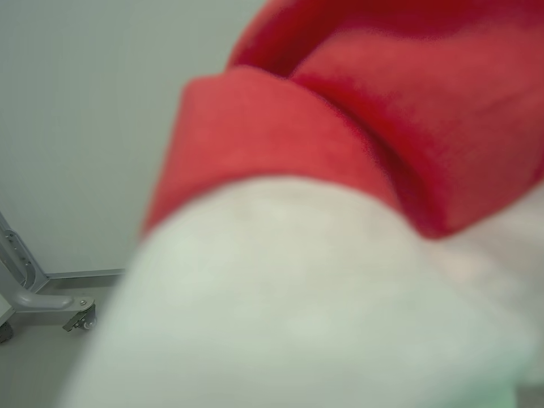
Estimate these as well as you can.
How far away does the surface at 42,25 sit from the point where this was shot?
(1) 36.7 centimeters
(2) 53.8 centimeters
2
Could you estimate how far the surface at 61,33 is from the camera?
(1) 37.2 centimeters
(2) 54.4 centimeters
2
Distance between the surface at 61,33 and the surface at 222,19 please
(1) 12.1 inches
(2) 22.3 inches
1
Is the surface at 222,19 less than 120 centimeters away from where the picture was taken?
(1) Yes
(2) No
1
